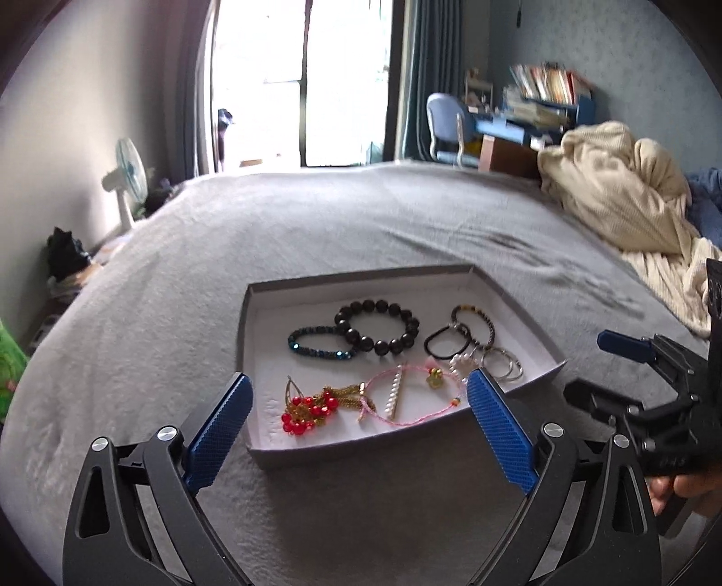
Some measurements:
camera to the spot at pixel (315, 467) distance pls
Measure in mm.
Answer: About 169 millimeters.
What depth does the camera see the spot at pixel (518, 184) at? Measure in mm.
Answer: About 970 millimeters.
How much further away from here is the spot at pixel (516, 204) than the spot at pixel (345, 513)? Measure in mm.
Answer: About 674 millimeters.
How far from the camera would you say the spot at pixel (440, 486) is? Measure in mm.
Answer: About 160 millimeters.
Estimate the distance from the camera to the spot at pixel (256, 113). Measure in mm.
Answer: About 2175 millimeters.
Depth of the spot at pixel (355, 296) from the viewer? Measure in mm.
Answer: About 332 millimeters.
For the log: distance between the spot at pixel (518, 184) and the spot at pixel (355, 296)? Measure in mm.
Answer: About 1040 millimeters.
